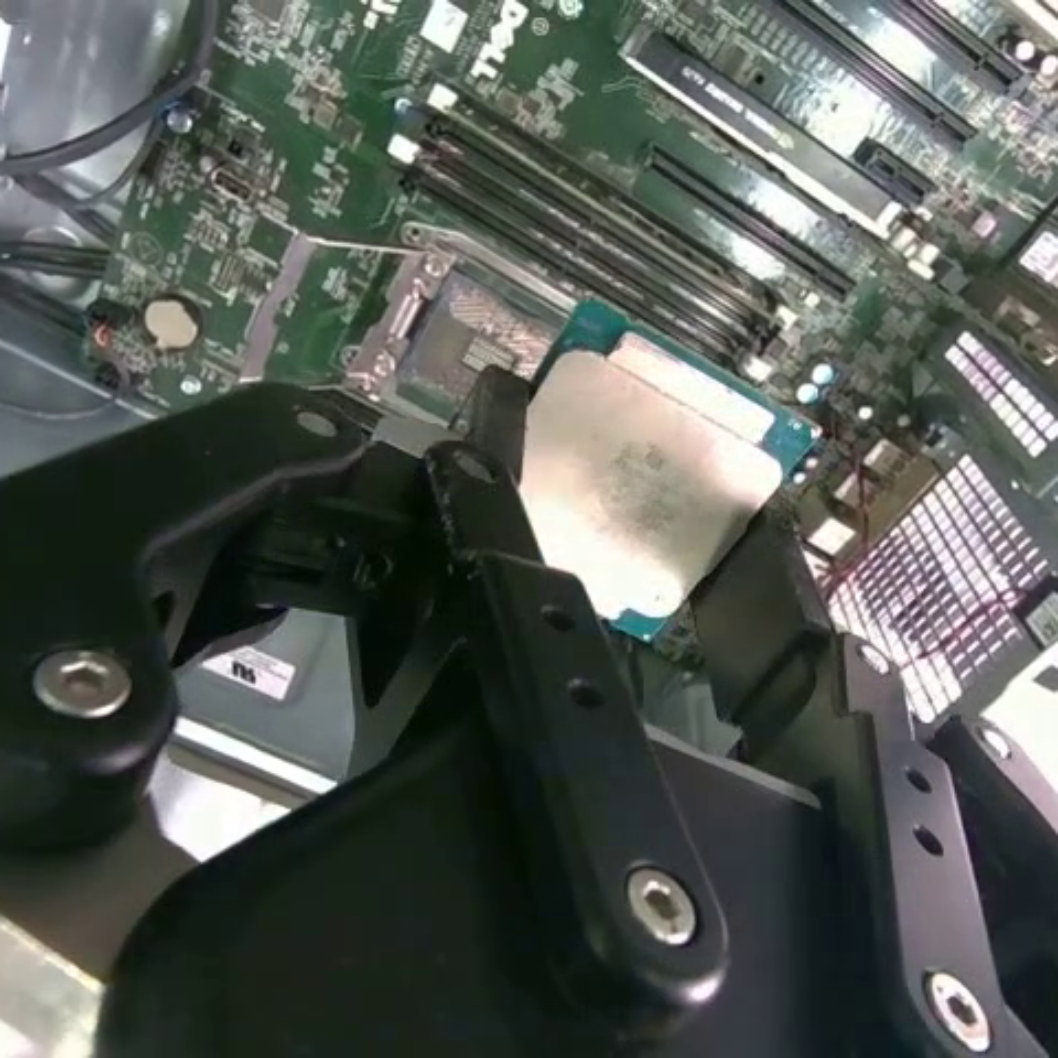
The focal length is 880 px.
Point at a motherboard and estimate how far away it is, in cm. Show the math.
Pixel: (393, 186)
Edge pixels: (126, 213), (1045, 213)
Apparent size = 1045 - 126 = 919 px
Actual size ≈ 33.6 cm
Distance from the camera = focal length × actual size / apparent size = 880 × 33.6 / 919 = 32.2 cm
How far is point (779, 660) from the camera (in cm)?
12.8
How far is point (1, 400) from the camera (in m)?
0.319
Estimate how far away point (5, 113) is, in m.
0.234
